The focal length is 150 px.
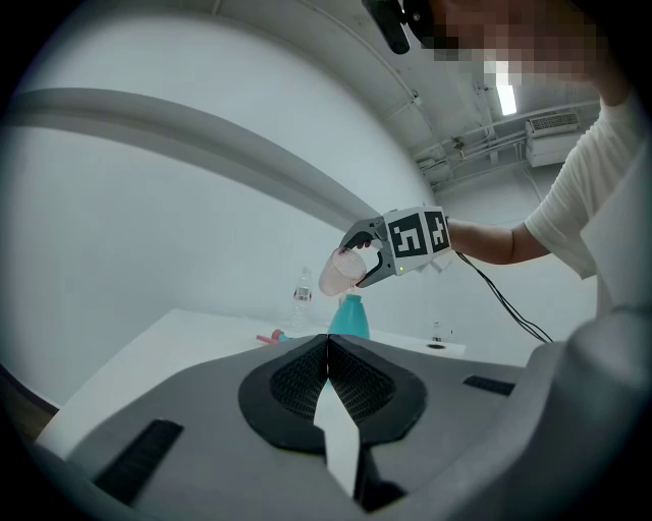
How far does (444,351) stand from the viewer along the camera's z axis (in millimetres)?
349

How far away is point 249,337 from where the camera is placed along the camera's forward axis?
343mm

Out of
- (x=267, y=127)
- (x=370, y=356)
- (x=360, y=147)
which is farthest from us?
(x=360, y=147)

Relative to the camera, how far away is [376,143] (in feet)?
3.858

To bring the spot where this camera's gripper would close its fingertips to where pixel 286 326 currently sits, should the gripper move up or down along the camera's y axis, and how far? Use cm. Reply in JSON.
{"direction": "down", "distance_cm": 20.0}

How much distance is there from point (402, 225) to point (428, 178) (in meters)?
2.960

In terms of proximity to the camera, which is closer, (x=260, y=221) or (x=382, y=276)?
(x=382, y=276)

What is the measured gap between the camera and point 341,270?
0.963ft

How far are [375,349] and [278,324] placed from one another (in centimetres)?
56.3

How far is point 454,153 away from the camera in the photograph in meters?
1.605

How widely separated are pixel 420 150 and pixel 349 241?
2503 millimetres

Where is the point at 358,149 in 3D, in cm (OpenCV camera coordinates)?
(22.5, -80.9, 96.2)

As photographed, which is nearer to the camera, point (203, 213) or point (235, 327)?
point (235, 327)

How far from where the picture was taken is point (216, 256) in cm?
52.5

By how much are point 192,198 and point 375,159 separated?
49.86 inches

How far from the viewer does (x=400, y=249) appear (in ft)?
0.662

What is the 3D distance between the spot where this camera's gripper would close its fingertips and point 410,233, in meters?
0.151

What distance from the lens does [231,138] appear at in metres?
0.511

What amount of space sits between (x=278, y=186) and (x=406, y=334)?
1.726 m

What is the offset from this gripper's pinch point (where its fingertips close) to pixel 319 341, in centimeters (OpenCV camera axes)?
(-1.3, 0.3, -1.1)

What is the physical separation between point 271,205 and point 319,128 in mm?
555

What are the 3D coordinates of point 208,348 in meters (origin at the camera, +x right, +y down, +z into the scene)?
(-0.218, 0.163, 0.219)

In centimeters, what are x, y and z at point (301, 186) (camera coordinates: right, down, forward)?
(-14.4, -41.3, 80.6)

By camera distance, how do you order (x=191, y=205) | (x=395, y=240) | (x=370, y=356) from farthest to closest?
(x=191, y=205) > (x=395, y=240) > (x=370, y=356)

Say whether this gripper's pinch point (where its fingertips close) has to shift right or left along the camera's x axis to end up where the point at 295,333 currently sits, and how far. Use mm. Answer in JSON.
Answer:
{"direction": "left", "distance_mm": 110}

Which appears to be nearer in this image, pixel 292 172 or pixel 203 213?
pixel 203 213

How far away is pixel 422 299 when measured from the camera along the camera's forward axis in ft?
5.694
